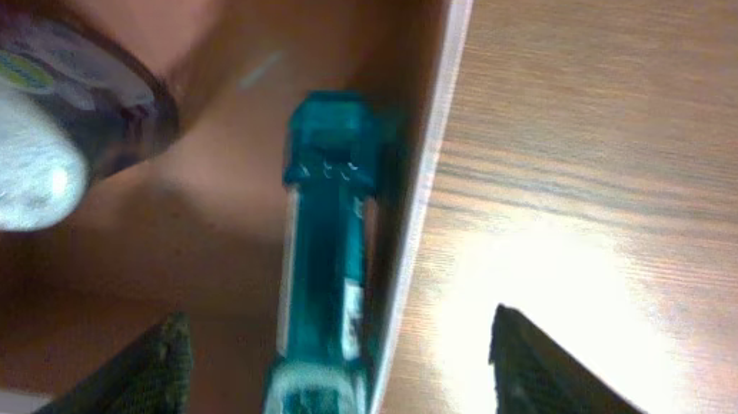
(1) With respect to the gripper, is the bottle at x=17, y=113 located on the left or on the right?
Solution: left
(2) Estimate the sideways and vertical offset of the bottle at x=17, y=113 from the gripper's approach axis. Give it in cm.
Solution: 9.1 centimeters left, 2.9 centimeters up
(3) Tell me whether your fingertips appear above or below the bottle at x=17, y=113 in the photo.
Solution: below
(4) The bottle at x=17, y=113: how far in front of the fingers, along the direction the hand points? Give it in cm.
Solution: 5.9 centimeters
